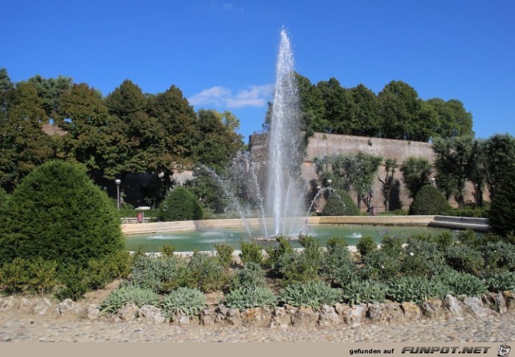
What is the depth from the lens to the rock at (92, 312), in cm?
480.1
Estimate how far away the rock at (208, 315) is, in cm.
462.9
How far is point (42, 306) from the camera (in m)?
5.035
